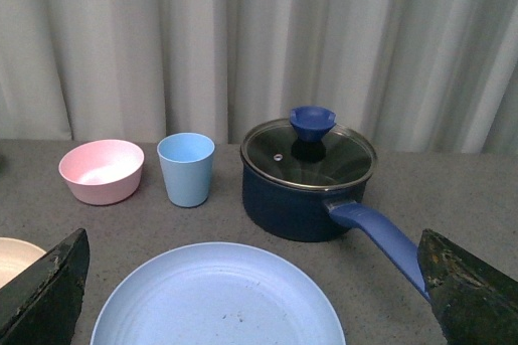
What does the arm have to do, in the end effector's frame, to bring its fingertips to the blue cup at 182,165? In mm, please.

48mm to the left, 205mm down, 358mm forward

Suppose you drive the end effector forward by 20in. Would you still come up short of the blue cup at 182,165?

no

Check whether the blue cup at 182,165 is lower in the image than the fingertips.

no

